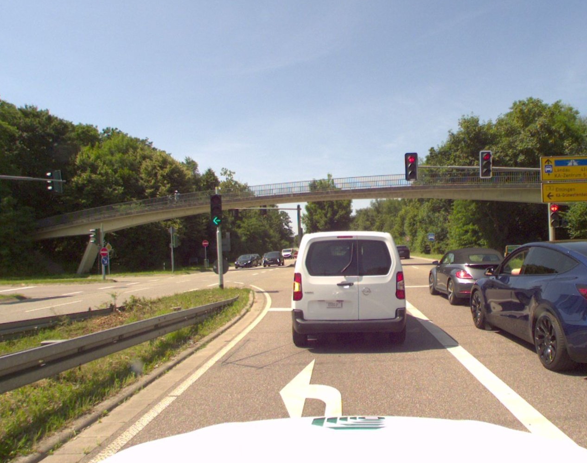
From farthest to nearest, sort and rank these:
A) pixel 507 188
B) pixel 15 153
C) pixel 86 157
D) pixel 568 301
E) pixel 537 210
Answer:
pixel 86 157 → pixel 15 153 → pixel 537 210 → pixel 507 188 → pixel 568 301

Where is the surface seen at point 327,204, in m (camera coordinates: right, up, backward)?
(3.91, 2.77, -48.09)

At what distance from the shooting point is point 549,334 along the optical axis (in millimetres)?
5192

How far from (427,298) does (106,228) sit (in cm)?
4211

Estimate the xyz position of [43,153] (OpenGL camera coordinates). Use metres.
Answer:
(-27.66, 8.60, -54.51)

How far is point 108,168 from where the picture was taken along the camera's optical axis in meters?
59.8

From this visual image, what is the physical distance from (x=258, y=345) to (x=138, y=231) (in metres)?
49.4

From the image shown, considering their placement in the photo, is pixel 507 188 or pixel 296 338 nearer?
pixel 296 338

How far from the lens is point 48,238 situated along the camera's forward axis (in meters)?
51.7

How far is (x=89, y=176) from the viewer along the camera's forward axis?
54034mm

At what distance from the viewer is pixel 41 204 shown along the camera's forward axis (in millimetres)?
56659

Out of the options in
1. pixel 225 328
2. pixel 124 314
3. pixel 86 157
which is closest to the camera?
pixel 225 328

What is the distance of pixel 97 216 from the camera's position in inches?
2121

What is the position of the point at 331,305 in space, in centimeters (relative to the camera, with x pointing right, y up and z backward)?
(60, -109, -664)

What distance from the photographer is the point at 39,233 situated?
2043 inches

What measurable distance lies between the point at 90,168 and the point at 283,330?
54.6 metres

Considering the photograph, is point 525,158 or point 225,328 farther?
point 525,158

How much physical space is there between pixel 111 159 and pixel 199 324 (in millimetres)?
57996

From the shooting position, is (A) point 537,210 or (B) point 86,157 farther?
(B) point 86,157

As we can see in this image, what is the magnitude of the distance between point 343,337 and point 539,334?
116 inches

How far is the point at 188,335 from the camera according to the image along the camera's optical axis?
7701 mm

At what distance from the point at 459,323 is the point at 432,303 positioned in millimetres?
3398

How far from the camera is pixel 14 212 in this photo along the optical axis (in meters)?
50.5
